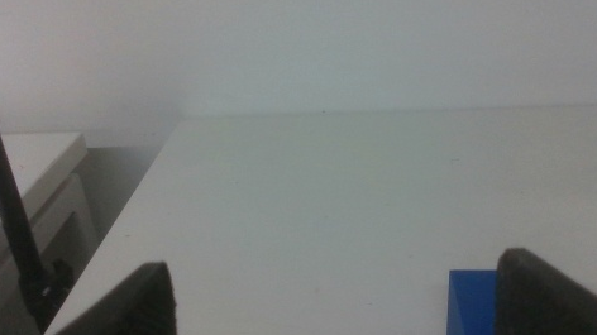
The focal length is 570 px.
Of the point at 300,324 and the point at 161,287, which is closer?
the point at 161,287

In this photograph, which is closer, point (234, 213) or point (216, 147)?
point (234, 213)

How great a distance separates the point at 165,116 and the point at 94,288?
0.988 ft

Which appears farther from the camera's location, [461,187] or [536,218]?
[461,187]

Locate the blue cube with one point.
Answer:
(486, 322)

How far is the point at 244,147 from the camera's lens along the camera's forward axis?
58.6 cm

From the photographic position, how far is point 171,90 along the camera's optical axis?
0.650 metres

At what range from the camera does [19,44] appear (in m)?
0.640

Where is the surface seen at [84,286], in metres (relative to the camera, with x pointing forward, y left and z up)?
(0.405, 0.147, -0.082)

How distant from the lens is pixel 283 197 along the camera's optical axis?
1.604 feet

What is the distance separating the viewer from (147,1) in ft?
1.972

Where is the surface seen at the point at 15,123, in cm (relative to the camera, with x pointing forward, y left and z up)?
(69.0, 33.1, 5.2)

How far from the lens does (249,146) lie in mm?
585

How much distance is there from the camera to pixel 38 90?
0.666 metres

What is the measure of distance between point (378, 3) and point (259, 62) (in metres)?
0.142

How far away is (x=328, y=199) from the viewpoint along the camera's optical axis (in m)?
0.481

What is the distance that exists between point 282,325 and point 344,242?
93 millimetres

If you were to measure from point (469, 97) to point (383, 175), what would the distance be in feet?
0.585
